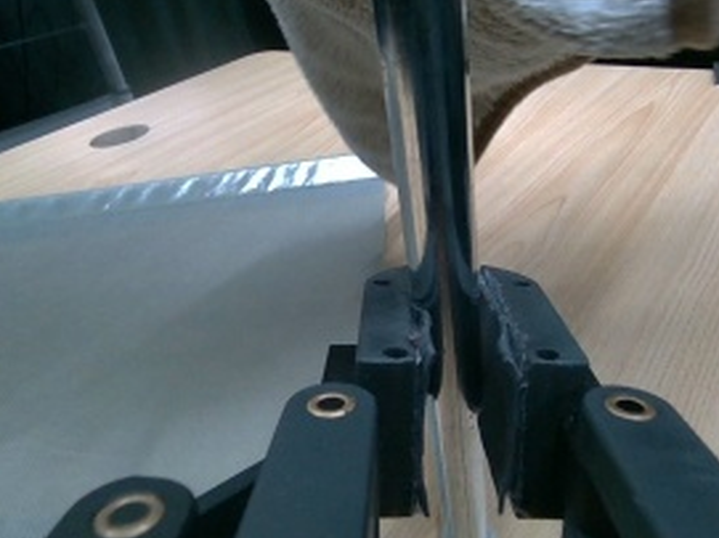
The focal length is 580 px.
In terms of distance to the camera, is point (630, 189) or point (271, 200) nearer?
point (630, 189)

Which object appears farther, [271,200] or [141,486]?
[271,200]

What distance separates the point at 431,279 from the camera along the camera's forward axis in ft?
0.296

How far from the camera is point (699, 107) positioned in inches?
14.64

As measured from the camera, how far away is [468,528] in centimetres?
11.5

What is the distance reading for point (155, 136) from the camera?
48.9 cm

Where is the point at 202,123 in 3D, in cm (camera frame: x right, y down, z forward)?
(-13.3, -12.4, 50.2)

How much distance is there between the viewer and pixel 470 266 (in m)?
0.090

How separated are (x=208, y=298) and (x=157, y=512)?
22.1 centimetres

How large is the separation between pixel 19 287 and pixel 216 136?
0.668 feet

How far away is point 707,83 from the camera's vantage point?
406 mm

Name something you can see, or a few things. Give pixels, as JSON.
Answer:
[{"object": "towel", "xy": [518, 33]}]

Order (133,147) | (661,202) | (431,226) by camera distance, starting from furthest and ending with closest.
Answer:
(133,147) → (661,202) → (431,226)

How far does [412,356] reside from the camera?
7.8cm

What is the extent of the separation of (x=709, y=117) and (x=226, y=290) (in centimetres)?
31.6

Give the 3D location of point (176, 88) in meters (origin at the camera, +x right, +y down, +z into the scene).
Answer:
(-0.190, -0.188, 0.616)

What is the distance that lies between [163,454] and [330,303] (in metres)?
0.091

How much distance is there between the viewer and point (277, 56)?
2.200 feet
